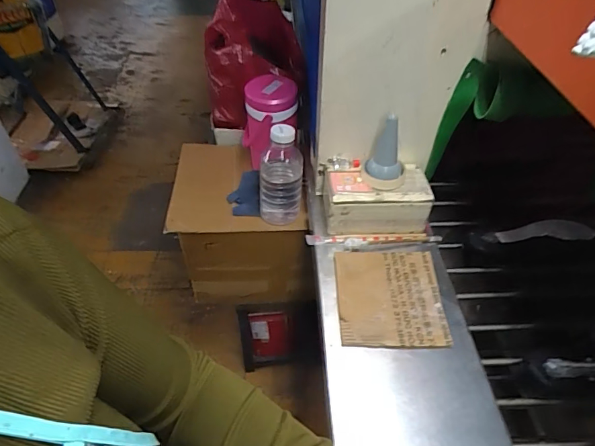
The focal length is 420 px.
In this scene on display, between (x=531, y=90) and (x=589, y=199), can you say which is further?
(x=589, y=199)

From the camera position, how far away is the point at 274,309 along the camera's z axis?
1.270 metres

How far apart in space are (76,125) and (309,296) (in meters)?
2.126

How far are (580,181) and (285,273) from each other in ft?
2.499

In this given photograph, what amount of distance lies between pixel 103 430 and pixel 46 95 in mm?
2558

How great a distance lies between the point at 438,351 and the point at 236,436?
1.350ft

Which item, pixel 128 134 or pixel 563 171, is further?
pixel 128 134

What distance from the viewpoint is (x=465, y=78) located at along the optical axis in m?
0.737

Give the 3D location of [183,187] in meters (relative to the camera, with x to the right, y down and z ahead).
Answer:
(-0.280, -0.087, 1.029)

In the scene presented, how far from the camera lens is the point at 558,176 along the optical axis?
41.03 inches

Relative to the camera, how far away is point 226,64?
1.072 meters

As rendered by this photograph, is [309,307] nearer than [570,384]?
No

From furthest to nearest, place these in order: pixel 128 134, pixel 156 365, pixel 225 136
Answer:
pixel 128 134 > pixel 225 136 > pixel 156 365

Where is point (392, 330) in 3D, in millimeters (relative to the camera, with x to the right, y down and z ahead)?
(154, 174, 676)

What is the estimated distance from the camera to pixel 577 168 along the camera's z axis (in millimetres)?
1035

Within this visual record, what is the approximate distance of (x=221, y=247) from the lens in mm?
1001

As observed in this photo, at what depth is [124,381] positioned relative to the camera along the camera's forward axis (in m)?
0.288

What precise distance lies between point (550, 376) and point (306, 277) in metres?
0.585

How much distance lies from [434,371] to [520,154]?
0.688 metres

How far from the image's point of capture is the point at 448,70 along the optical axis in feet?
2.376

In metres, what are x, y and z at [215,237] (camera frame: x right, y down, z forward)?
(-0.191, 0.033, 0.969)

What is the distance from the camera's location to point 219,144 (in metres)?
1.226

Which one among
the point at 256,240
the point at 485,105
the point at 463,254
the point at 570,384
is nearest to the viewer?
the point at 570,384
